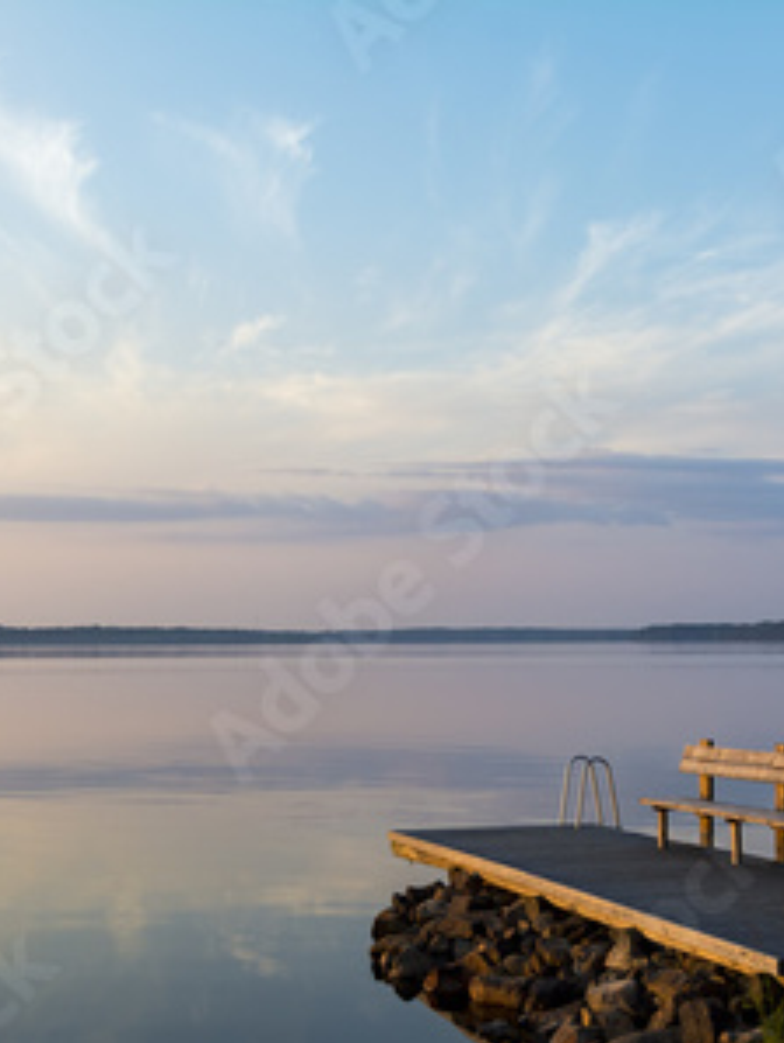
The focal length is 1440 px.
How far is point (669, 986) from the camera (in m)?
10.922
